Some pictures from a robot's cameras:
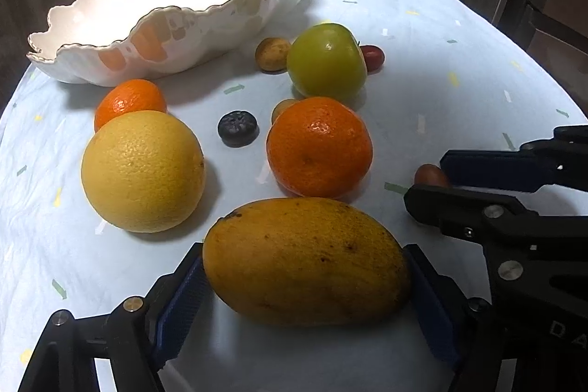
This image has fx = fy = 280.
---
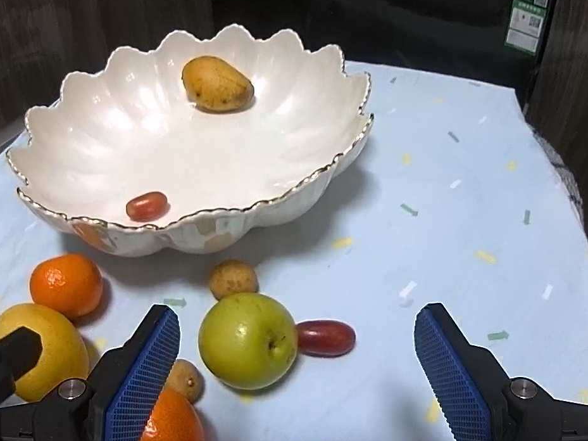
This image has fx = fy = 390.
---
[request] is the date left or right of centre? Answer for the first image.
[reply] Right.
